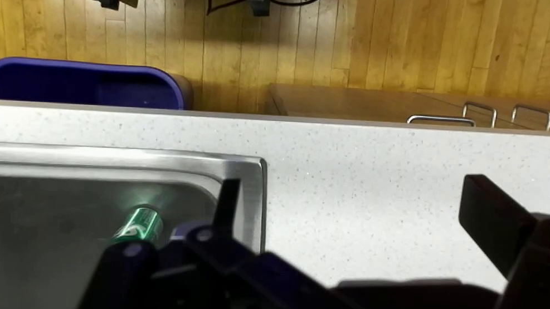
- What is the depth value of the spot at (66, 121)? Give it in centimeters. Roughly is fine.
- 44 centimeters
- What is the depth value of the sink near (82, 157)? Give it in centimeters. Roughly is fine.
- 45 centimeters
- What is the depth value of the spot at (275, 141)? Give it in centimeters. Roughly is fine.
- 46 centimeters
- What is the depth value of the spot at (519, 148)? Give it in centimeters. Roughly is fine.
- 48 centimeters
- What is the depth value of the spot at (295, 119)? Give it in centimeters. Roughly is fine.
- 46 centimeters
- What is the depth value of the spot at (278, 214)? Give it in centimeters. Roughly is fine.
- 49 centimeters
